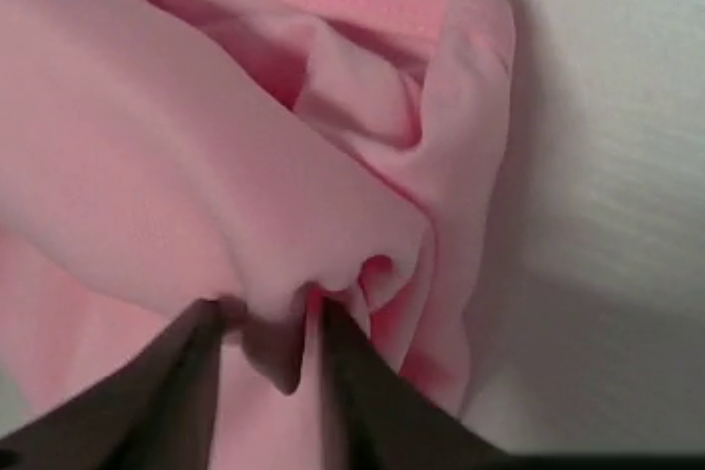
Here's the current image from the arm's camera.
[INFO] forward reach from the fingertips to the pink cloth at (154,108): 3.8 centimeters.
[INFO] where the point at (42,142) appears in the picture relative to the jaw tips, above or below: Above.
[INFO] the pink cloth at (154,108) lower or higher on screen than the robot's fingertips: Higher.
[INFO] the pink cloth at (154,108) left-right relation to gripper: Left.
